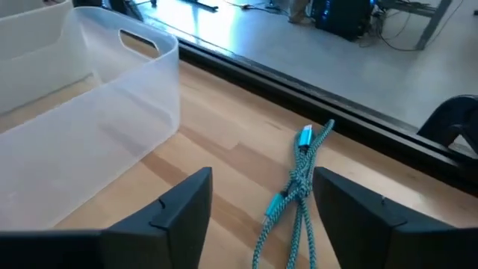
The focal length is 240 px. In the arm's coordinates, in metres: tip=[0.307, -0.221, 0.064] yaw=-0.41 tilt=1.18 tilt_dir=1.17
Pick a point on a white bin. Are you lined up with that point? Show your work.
White bin: at (73, 148)
Where the gripper would land, going straight down: (260, 242)
Gap right in the picture: about -0.114 m
Gap up in the picture: about 0.034 m
Picture right, in the arm's axes = (cos(yaw), sin(yaw)) = (cos(-0.41), sin(-0.41)) = (0.917, -0.399)
Picture up, in the arm's axes = (-sin(yaw), cos(yaw)) = (0.399, 0.917)
Move = gap right * picture right + gap up * picture up = -0.114 * (0.917, -0.399) + 0.034 * (0.399, 0.917) = (-0.091, 0.077) m
Target = tip + move = (0.307, -0.221) + (-0.091, 0.077) = (0.216, -0.144) m
Distance to move = sqrt((-0.091)^2 + 0.077^2) = 0.119 m
Lined up (within 0.02 m)? 0.119 >= 0.02, so no
